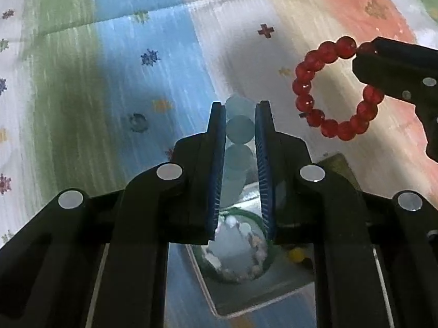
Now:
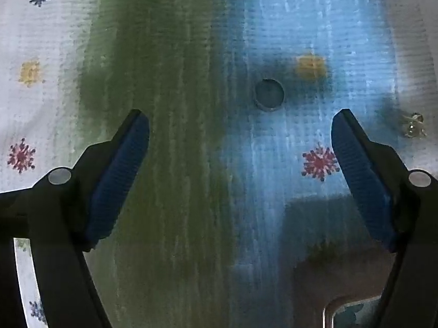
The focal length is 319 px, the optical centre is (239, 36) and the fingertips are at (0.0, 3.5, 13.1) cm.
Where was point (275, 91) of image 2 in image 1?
[142, 120]
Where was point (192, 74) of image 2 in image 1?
[95, 120]
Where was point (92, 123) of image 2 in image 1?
[44, 156]
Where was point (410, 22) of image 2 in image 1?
[222, 65]
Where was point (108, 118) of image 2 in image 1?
[52, 152]
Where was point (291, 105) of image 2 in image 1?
[153, 127]
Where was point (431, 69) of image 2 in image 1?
[240, 90]
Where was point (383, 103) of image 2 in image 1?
[210, 116]
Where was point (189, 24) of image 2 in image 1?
[89, 94]
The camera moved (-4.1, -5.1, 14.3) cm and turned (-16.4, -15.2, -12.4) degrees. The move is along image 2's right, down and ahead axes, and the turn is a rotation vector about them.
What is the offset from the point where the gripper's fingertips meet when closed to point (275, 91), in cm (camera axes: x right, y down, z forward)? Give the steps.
In image 1: (142, 120)
Lens distortion: too large to triangulate
Depth by eye ≈ 18.2 cm
Right of the camera = (x − centre x) × depth / focal length = (275 − 239) × 18.2 / 319 = 2.1 cm
Down from the camera = (y − centre y) × depth / focal length = (91 − 36) × 18.2 / 319 = 3.1 cm
Offset = (right, down, depth) − fingertips = (2.1, 3.1, 18.2) − (0.0, 3.5, 13.1) = (2.1, -0.4, 5.1) cm
If I closed now, would that point be between the fingertips? no
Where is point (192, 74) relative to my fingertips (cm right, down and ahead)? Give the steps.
In image 1: (95, 120)
Lens distortion: too large to triangulate
Depth by eye ≈ 18.4 cm
Right of the camera = (x − centre x) × depth / focal length = (192 − 239) × 18.4 / 319 = -2.7 cm
Down from the camera = (y − centre y) × depth / focal length = (74 − 36) × 18.4 / 319 = 2.2 cm
Offset = (right, down, depth) − fingertips = (-2.7, 2.2, 18.4) − (0.0, 3.5, 13.1) = (-2.7, -1.3, 5.3) cm
If I closed now, would that point be between the fingertips? no
